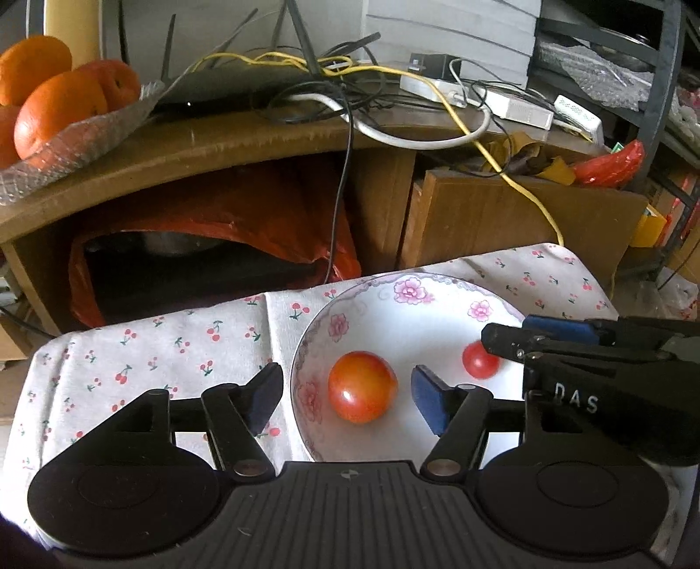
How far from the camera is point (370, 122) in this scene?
24.8 cm

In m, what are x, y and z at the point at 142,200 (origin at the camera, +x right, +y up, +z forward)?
(-0.232, 0.108, 0.309)

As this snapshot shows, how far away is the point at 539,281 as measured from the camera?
0.30 metres

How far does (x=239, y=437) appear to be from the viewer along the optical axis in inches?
2.75

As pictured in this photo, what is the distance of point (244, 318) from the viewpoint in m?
0.26

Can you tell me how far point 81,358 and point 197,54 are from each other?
0.51 m

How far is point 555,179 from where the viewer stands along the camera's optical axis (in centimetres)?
27.5

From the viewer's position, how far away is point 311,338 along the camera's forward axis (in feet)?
0.70

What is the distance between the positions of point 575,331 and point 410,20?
1.972 ft

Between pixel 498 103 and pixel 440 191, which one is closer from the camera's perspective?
pixel 440 191

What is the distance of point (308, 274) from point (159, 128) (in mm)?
229

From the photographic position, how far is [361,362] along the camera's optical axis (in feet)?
0.61

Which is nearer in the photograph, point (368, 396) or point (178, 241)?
point (368, 396)

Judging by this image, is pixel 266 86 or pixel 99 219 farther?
pixel 99 219

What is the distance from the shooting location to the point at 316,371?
206mm

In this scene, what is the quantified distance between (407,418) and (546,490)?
0.537 ft

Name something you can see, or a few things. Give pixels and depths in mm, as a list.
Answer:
- orange plastic bag (244, 228): 316 mm
- small red tomato (479, 362): 212 mm
- large orange-red tomato (362, 386): 180 mm
- wooden shelf (244, 140): 220 mm
- apple (117, 84): 203 mm
- cherry-print cloth (152, 350): 236 mm

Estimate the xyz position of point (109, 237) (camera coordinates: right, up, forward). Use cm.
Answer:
(-26.3, 6.3, 28.8)
